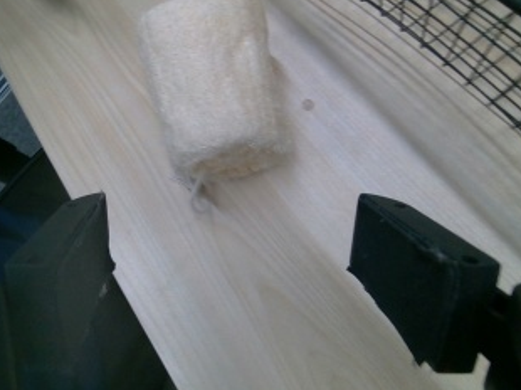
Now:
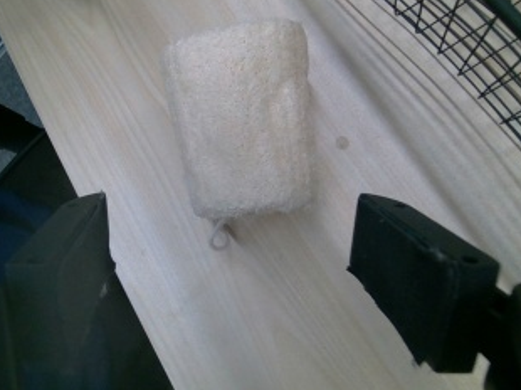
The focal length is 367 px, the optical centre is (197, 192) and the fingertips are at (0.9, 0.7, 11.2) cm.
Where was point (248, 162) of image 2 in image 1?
[216, 102]
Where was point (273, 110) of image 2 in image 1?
[236, 59]
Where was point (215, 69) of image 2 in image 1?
[182, 27]
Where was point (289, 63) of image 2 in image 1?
[248, 19]
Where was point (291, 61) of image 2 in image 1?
[249, 18]
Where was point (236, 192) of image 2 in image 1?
[207, 131]
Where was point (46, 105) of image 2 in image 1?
[34, 108]
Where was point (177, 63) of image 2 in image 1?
[149, 28]
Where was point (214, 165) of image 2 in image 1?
[186, 111]
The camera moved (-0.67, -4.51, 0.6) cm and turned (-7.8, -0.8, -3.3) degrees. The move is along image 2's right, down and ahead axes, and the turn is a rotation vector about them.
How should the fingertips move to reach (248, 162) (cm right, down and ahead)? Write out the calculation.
Match in image 1: (216, 102)
Lens distortion: small
Without the rotation = (216, 102) rotated by (7.8, 0.8, 3.3) degrees = (229, 48)
Parallax in y = 48 − 162 = -114 px
Pixels from centre = 48 − 192 = -144 px
Depth = (focal length × move down − pixels from centre × move ahead) / parallax = (367 × (-4.51) − (-144) × 0.6) / (-114) = (-1655.17 − (-86.4)) / (-114) = -1568.77 / (-114) = 13.8 cm
Right of the camera = (x − centre x) × depth / focal length = (248 − 197) × 13.8 / 367 = 1.9 cm
Down from the camera = (y − centre y) × depth / focal length = (162 − 192) × 13.8 / 367 = -1.1 cm
Offset = (right, down, depth) − fingertips = (1.9, -1.1, 13.8) − (0.9, 0.7, 11.2) = (1.0, -1.8, 2.6) cm
Between the fingers? no
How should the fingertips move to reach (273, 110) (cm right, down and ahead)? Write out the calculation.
Match in image 1: (236, 59)
Lens distortion: small
Without the rotation = (236, 59) rotated by (7.8, 0.8, 3.3) degrees = (253, 2)
Parallax in y = 2 − 110 = -108 px
Pixels from centre = 2 − 192 = -190 px
Depth = (focal length × move down − pixels from centre × move ahead) / parallax = (367 × (-4.51) − (-190) × 0.6) / (-108) = (-1655.17 − (-114)) / (-108) = -1541.17 / (-108) = 14.3 cm
Right of the camera = (x − centre x) × depth / focal length = (273 − 197) × 14.3 / 367 = 3.0 cm
Down from the camera = (y − centre y) × depth / focal length = (110 − 192) × 14.3 / 367 = -3.2 cm
Offset = (right, down, depth) − fingertips = (3.0, -3.2, 14.3) − (0.9, 0.7, 11.2) = (2.1, -3.9, 3.1) cm
Between the fingers? no
